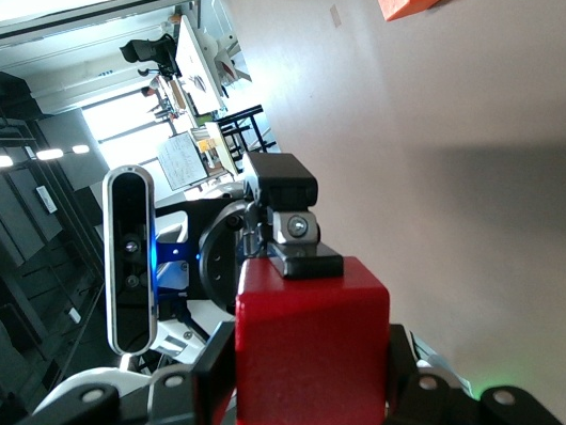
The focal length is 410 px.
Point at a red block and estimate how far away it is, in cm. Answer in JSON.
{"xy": [312, 337], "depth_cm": 13.4}
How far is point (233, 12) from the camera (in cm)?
109.3
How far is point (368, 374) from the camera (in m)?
0.137
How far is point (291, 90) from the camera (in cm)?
92.5
